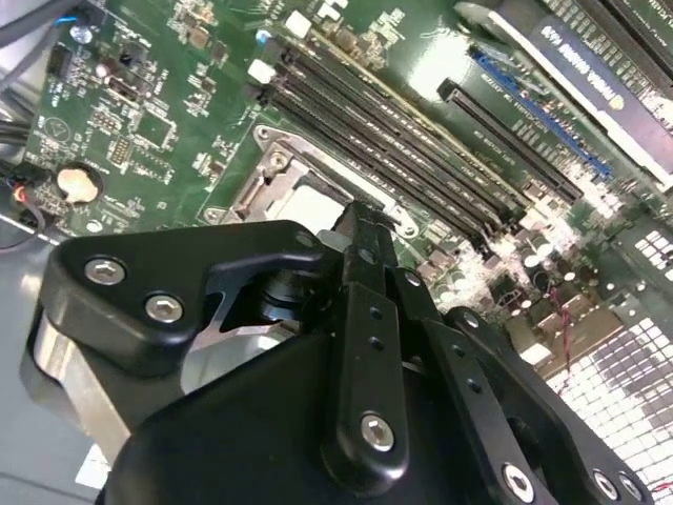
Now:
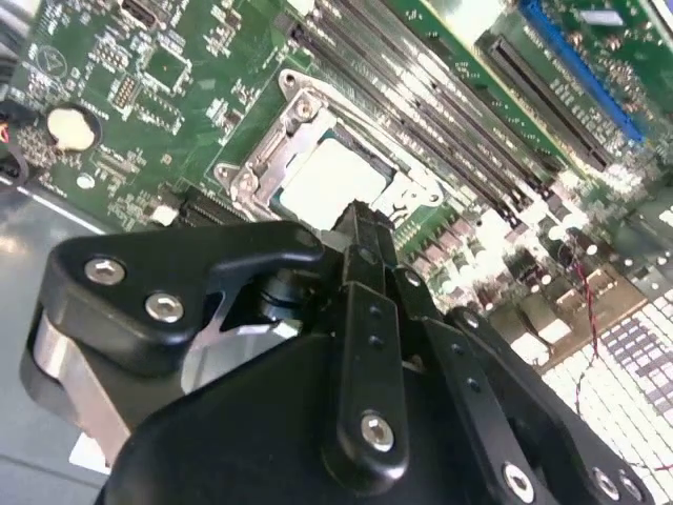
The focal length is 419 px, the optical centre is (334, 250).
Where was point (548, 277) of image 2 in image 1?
[528, 301]
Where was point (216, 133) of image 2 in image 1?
[203, 181]
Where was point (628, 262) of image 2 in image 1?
[610, 286]
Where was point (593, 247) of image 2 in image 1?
[570, 274]
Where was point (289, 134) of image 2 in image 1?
[267, 181]
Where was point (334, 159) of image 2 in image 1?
[310, 203]
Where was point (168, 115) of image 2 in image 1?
[160, 168]
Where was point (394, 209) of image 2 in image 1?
hidden
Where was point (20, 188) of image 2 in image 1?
[40, 235]
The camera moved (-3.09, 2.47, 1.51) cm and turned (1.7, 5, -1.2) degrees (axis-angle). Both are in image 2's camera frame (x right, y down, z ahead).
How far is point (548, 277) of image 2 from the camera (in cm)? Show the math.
Match in image 1: (528, 301)
Lens distortion: small
With the camera's turn undone = (528, 301) rotated by (-1.7, -5, 1.2) degrees = (485, 315)
Shift in x = 485 - 548 = -63 px
Pixels from centre = 485 - 334 = 151 px
Depth = (focal length × move right - pixels from centre × move ahead) / shift = (419 × (-3.09) - 151 × 1.51) / (-63) = (-1294.71 - 228.01) / (-63) = -1522.72 / (-63) = 24.2 cm
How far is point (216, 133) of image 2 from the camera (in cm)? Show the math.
Match in image 1: (203, 181)
Lens distortion: small
With the camera's turn undone = (203, 181) rotated by (-1.7, -5, 1.2) degrees = (164, 189)
Shift in y = 189 - 133 = 56 px
Pixels from centre = 189 - 250 = -61 px
Depth = (focal length × move down - pixels from centre × move ahead) / shift = (419 × 2.47 - (-61) × 1.51) / 56 = (1034.93 - (-92.11)) / 56 = 1127.04 / 56 = 20.1 cm
